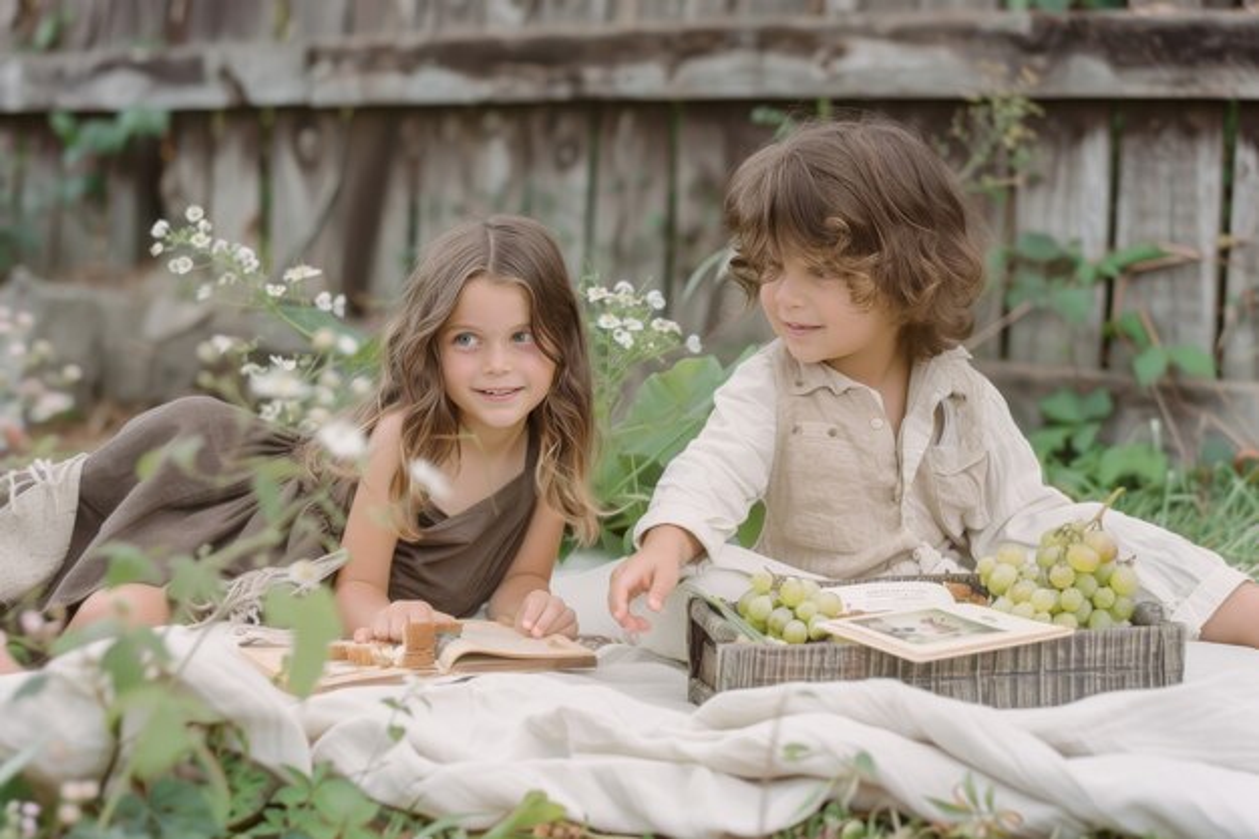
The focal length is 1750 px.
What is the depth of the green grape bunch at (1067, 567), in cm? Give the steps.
Edges: (975, 572), (1137, 573)
True size ≈ 22.3 cm
Size in pixels = √((1137 − 975)² + (573 − 572)²) = 162 px
Distance from the camera = focal length × true size / size in pixels = 1750 × 22.3 / 162 = 240.9 cm
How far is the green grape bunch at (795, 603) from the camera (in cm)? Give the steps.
Edges: (746, 590), (841, 615)
True size ≈ 13.2 cm
Size in pixels = √((841 − 746)² + (615 − 590)²) = 98 px
Distance from the camera = focal length × true size / size in pixels = 1750 × 13.2 / 98 = 235.7 cm
